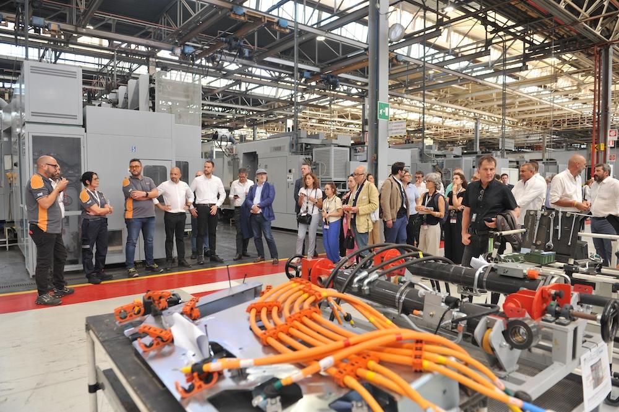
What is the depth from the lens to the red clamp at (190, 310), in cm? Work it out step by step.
Edge pixels: (192, 297), (192, 320)
True span parallel to the image plane ≈ 8.3 cm
Span in pixels = 320 - 297 = 23 px
Focal length ≈ 390 px
Distance = focal length × true span / span in pixels = 390 × 8.3 / 23 = 140.7 cm
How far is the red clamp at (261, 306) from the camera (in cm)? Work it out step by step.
Edge pixels: (247, 307), (280, 305)
True span parallel to the image plane ≈ 11.7 cm
Span in pixels = √((280 - 247)² + (307 - 305)²) = 33 px
Distance = focal length × true span / span in pixels = 390 × 11.7 / 33 = 138.3 cm
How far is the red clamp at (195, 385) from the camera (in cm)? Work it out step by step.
Edge pixels: (177, 392), (219, 372)
True span parallel to the image plane ≈ 11.1 cm
Span in pixels = √((219 - 177)² + (392 - 372)²) = 47 px
Distance = focal length × true span / span in pixels = 390 × 11.1 / 47 = 92.1 cm
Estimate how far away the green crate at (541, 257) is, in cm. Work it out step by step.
Edge pixels: (524, 256), (555, 259)
True span parallel to the image plane ≈ 20.0 cm
Span in pixels = √((555 - 524)² + (259 - 256)²) = 31 px
Distance = focal length × true span / span in pixels = 390 × 20.0 / 31 = 251.6 cm
